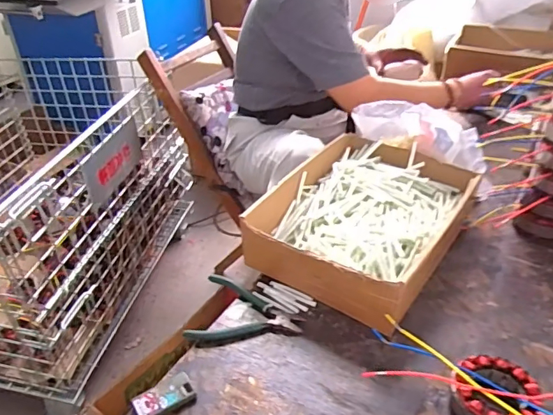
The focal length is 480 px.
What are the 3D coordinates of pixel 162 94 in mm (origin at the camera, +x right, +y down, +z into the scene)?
(-297, -293, 1227)

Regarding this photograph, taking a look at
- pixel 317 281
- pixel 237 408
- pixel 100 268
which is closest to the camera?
pixel 237 408

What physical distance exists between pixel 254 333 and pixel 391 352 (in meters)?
0.172

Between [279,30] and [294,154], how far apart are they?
298 mm

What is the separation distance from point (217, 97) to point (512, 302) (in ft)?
2.908

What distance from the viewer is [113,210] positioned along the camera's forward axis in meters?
1.129

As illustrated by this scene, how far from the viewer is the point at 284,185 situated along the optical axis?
74.6 cm

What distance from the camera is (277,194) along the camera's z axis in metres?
0.733

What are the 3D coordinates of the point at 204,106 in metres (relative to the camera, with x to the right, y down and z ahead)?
(-0.189, -0.265, 1.243)

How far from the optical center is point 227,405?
0.535 metres

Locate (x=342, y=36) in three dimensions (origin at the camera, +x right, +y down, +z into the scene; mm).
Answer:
(131, -340, 963)

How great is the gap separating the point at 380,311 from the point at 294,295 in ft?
0.415

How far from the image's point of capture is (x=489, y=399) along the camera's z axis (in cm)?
50.5

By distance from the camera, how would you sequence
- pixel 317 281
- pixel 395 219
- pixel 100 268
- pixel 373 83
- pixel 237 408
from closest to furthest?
pixel 237 408 → pixel 317 281 → pixel 395 219 → pixel 373 83 → pixel 100 268

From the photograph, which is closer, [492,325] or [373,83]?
[492,325]

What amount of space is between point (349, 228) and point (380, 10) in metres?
1.576

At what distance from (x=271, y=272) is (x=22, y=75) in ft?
4.374

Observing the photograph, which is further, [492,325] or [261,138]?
[261,138]

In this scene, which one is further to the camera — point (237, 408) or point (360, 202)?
point (360, 202)

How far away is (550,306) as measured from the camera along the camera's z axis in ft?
2.176

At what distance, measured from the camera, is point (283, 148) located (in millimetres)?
902

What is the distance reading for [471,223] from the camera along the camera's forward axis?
2.578ft

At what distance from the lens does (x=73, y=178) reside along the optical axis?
38.02 inches
